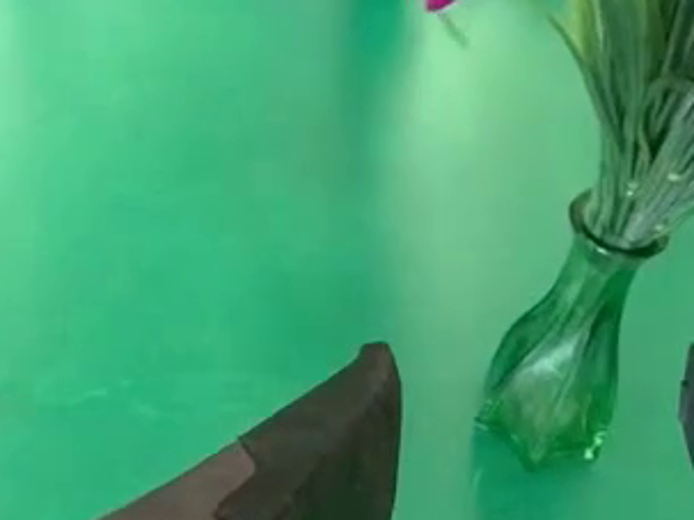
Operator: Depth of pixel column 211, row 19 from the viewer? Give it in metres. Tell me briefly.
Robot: 0.568 m from the camera.
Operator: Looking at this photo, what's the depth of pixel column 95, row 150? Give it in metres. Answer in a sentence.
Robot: It's about 0.461 m away.
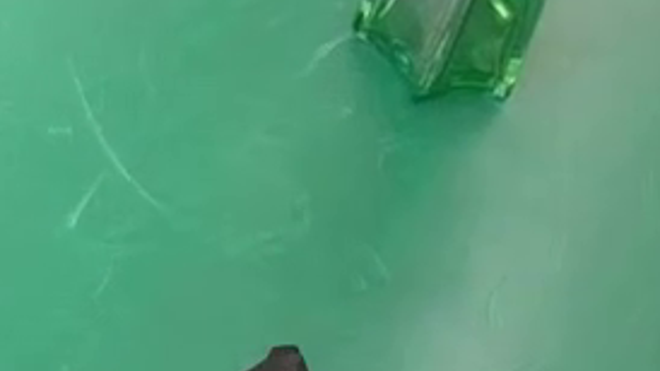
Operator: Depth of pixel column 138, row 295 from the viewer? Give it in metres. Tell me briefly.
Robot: 0.236 m from the camera.
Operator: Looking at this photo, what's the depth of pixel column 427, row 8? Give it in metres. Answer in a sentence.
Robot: It's about 0.229 m away.
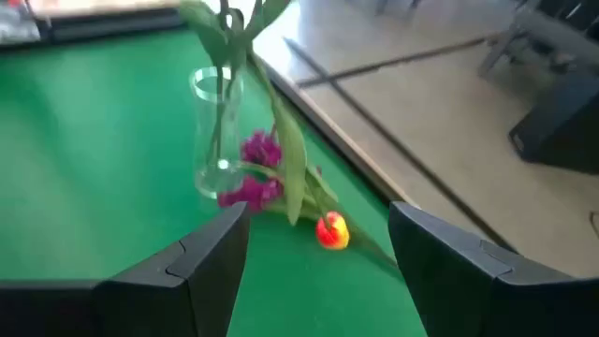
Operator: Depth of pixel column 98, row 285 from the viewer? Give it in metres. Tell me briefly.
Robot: 0.037 m from the camera.
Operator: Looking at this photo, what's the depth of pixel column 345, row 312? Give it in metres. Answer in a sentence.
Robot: It's about 0.303 m away.
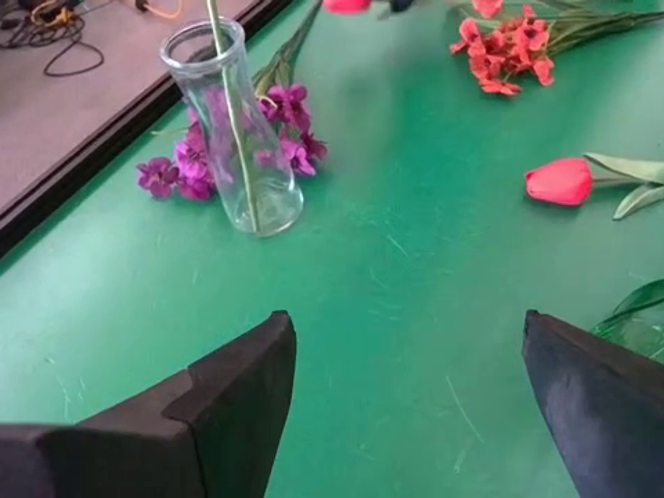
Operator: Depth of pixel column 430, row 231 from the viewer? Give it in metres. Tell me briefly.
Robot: 0.327 m from the camera.
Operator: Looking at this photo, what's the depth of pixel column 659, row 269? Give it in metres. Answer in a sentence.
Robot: It's about 0.281 m away.
